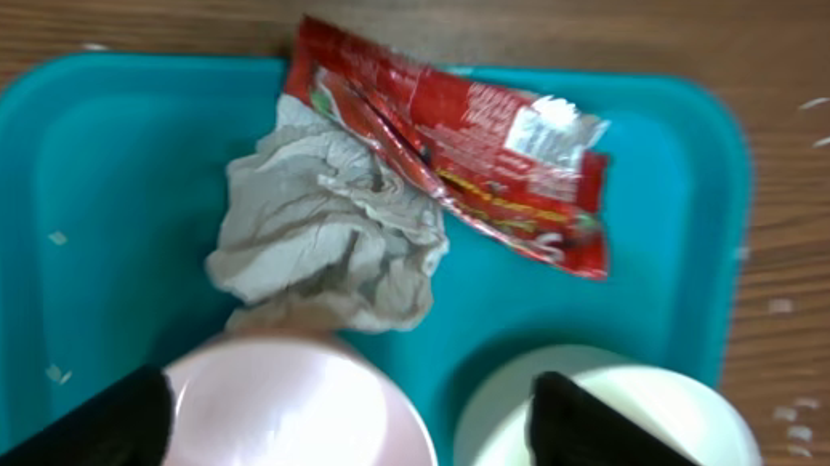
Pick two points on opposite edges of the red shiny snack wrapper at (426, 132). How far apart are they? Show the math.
True span ≈ 12.9 cm
Edge pixels: (286, 80), (600, 198)
Apparent span = √((600 − 286)² + (198 − 80)²) = 335 px
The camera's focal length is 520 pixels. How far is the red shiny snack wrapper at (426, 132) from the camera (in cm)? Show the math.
Depth = focal length × true span ÷ apparent span = 520 × 12.9 ÷ 335 = 20.0 cm
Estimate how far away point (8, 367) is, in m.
0.203
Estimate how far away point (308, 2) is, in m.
0.203
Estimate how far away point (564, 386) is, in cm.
8.4
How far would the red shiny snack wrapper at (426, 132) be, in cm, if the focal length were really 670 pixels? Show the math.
Depth = focal length × true span ÷ apparent span = 670 × 12.9 ÷ 335 = 25.8 cm
